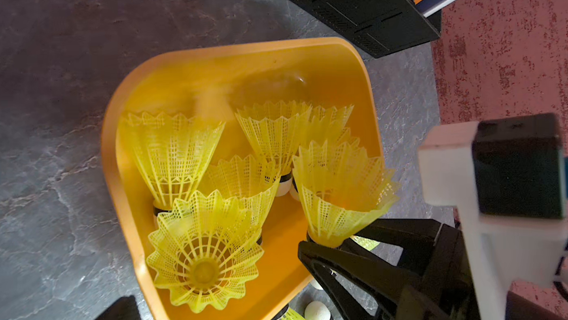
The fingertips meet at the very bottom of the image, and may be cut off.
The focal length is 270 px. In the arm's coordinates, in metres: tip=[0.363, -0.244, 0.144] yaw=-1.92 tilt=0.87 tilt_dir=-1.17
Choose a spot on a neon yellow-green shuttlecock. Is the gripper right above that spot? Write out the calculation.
Neon yellow-green shuttlecock: at (206, 253)
Where the gripper would land: (171, 254)
Error right in the picture ≈ 0.024 m
Error up in the picture ≈ -0.004 m
Picture right, in the arm's axes = (cos(yaw), sin(yaw)) = (cos(-1.92), sin(-1.92)) = (-0.342, -0.940)
Picture up, in the arm's axes = (-sin(yaw), cos(yaw)) = (0.940, -0.342)
Move = error right × picture right + error up × picture up = 0.024 × (-0.342, -0.940) + (-0.004) × (0.940, -0.342) = (-0.012, -0.021) m
New position = tip + move = (0.363, -0.244) + (-0.012, -0.021) = (0.351, -0.265) m
Distance to move = √((-0.012)² + (-0.021)²) = 0.024 m
Lined up (within 0.02 m)? 0.024 ≥ 0.02, so no
